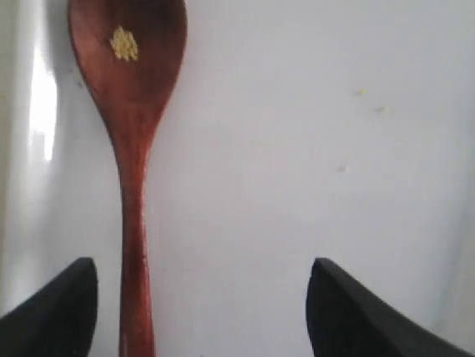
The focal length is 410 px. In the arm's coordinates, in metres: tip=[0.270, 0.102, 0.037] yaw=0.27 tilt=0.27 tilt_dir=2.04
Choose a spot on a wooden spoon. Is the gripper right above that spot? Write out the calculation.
Wooden spoon: at (127, 42)
Where the gripper would land: (210, 246)
Gap right in the picture: about -0.033 m
Gap up in the picture: about 0.082 m
Picture right, in the arm's axes = (cos(yaw), sin(yaw)) = (cos(0.27), sin(0.27)) = (0.964, 0.267)
Picture up, in the arm's axes = (-sin(yaw), cos(yaw)) = (-0.267, 0.964)
Move = gap right * picture right + gap up * picture up = -0.033 * (0.964, 0.267) + 0.082 * (-0.267, 0.964) = (-0.054, 0.070) m
New position = tip + move = (0.270, 0.102) + (-0.054, 0.070) = (0.216, 0.172) m
Distance to move = sqrt((-0.054)^2 + 0.070^2) = 0.088 m
Lined up (within 0.02 m)? 0.088 >= 0.02, so no
